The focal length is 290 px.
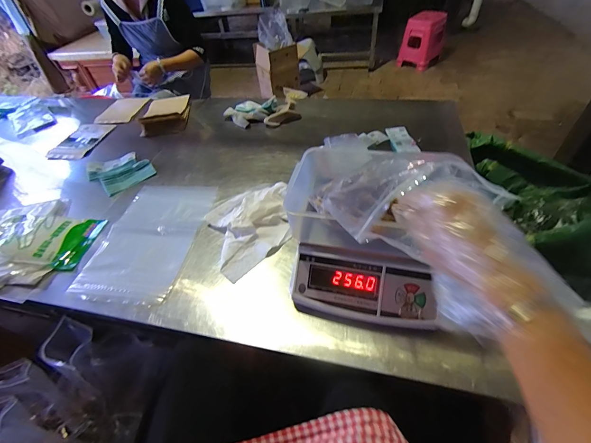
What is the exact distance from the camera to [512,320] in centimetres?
20.6

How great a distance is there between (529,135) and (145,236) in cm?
213.8

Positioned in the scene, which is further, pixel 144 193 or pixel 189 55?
pixel 189 55

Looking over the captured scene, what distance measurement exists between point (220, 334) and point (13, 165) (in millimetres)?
1379

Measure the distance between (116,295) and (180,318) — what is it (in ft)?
0.506

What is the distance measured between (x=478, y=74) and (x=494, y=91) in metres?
0.286

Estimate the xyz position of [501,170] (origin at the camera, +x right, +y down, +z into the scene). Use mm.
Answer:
(742, -184, 1041)

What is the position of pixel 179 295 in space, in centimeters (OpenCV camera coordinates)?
(-24.5, 15.6, 60.9)

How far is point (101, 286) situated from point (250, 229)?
33.7 centimetres

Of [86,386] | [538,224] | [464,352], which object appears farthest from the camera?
[538,224]

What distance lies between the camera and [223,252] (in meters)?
0.669

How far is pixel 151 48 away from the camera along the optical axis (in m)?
1.511

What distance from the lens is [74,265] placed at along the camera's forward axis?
2.209 feet

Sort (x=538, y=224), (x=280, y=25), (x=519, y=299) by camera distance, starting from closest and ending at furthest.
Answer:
(x=519, y=299), (x=538, y=224), (x=280, y=25)

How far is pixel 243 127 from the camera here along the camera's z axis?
110.1 centimetres

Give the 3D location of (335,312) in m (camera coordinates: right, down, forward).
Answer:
(0.075, 0.171, 0.541)

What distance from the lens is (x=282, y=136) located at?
3.372 feet

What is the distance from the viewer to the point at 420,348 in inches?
19.40

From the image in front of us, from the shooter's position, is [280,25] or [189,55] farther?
[280,25]

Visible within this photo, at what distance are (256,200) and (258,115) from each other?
0.486 m

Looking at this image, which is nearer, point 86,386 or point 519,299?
point 519,299

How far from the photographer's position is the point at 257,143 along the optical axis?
3.451ft

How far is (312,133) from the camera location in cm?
98.9
